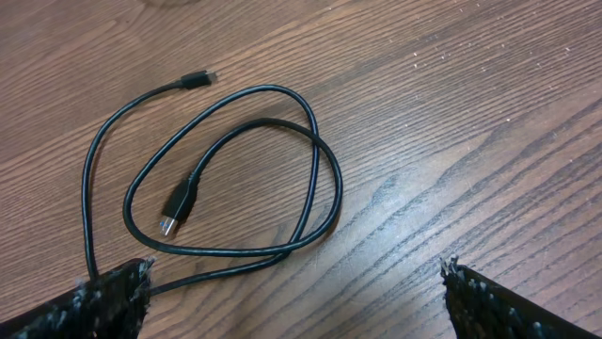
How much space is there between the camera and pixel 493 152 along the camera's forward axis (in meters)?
0.194

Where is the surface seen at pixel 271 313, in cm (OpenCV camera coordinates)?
(-1.9, 8.8, 18.7)

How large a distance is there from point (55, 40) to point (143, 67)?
13.8 cm

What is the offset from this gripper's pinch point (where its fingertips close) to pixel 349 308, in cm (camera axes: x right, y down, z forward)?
(2.9, 4.7, 8.4)

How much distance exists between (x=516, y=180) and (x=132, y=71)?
0.328 metres

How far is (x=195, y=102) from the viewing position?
260 mm

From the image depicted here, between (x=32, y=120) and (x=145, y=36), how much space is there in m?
0.136

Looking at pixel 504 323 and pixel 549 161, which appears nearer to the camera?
pixel 504 323

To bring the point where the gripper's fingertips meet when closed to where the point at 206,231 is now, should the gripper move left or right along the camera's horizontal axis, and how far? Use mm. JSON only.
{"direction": "left", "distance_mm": 66}

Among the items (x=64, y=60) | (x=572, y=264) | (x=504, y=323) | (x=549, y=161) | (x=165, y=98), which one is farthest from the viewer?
(x=64, y=60)

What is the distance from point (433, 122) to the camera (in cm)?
20.9

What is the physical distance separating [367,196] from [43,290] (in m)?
0.247

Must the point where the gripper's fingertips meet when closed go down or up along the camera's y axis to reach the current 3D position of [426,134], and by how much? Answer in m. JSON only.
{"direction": "up", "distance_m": 0.058}

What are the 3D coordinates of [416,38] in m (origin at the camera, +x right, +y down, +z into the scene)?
(0.089, -0.103, 0.237)

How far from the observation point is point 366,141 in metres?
0.214

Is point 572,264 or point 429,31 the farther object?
point 429,31

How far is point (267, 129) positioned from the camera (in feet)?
0.770

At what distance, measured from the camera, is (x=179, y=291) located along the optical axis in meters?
0.203

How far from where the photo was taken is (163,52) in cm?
29.0

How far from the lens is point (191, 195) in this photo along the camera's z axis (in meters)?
0.221

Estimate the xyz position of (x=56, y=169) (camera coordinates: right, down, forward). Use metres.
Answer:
(-0.215, 0.000, 0.265)

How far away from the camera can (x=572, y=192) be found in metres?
0.176

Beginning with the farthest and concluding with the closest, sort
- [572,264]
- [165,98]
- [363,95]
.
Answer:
[165,98]
[363,95]
[572,264]

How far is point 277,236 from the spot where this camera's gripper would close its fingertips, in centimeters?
10.9

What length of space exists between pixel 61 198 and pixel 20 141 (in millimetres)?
91

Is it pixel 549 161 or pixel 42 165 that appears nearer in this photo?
pixel 549 161

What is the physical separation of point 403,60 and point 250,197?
0.154 metres
